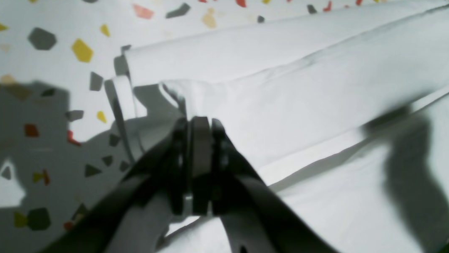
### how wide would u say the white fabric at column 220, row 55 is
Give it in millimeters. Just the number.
31

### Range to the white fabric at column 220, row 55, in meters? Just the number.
0.158

